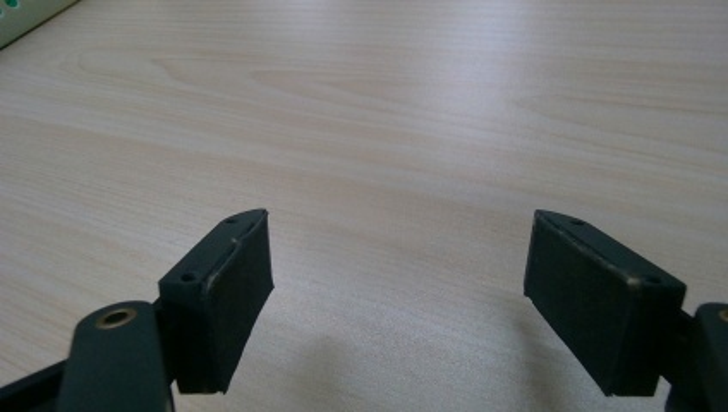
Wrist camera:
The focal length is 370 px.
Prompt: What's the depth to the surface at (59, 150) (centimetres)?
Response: roughly 20.3 centimeters

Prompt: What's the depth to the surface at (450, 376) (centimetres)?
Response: roughly 10.5 centimeters

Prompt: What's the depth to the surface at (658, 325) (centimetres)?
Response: roughly 6.4 centimeters

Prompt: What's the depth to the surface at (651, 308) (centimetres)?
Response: roughly 6.3 centimeters

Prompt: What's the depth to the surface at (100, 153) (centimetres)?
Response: roughly 19.5 centimeters

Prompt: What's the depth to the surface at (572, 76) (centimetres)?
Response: roughly 17.5 centimeters

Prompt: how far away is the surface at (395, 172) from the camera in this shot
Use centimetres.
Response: roughly 15.5 centimeters

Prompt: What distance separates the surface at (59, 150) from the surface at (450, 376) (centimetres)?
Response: roughly 22.9 centimeters

